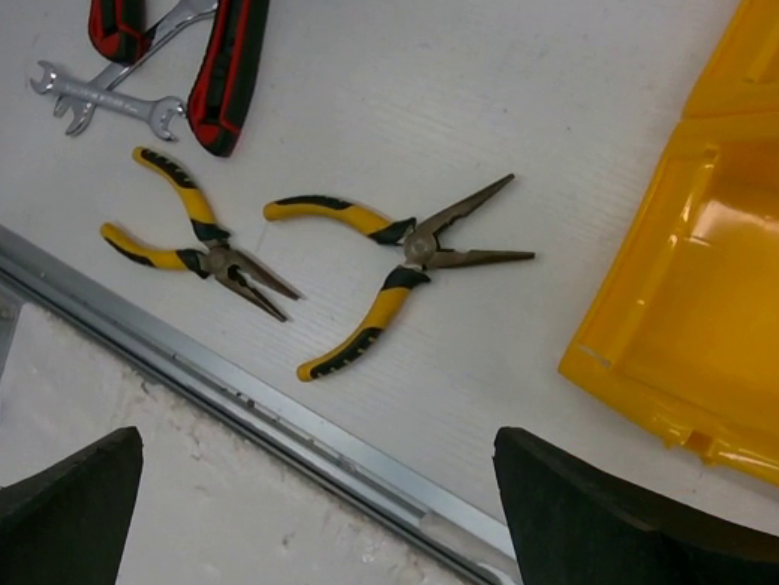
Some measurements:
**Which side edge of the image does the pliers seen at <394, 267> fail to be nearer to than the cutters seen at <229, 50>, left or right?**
left

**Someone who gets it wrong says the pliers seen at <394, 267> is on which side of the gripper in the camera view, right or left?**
left

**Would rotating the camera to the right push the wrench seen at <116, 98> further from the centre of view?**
yes

